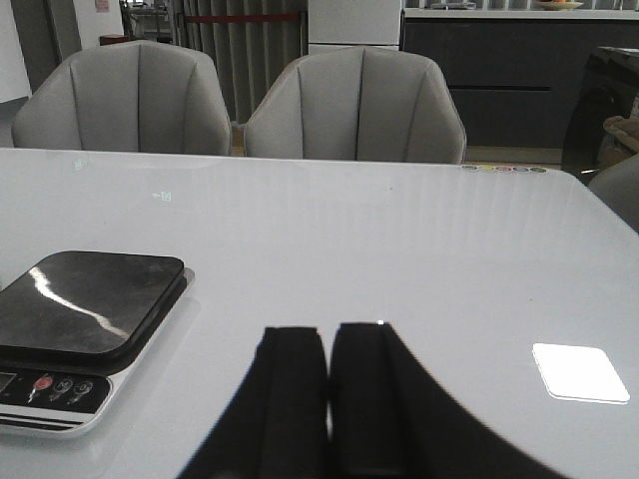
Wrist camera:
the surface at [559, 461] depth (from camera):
0.311 m.
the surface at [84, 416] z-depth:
0.311 m.
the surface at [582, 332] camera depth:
0.429 m.
